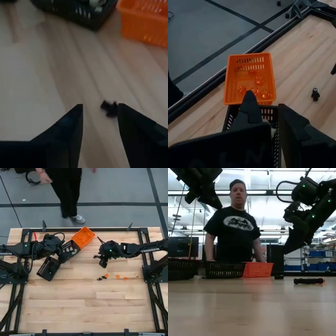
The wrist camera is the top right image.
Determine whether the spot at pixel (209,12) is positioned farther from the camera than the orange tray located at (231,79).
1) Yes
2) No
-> 1) Yes
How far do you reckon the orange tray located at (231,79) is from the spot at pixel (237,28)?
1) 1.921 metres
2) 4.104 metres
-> 1) 1.921 metres
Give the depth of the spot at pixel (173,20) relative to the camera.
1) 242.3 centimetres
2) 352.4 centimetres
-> 1) 242.3 centimetres
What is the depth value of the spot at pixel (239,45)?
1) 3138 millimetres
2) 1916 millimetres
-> 2) 1916 millimetres
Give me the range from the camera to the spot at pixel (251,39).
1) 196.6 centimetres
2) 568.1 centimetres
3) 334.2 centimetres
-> 1) 196.6 centimetres
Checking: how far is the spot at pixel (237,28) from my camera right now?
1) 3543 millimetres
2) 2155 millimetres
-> 2) 2155 millimetres
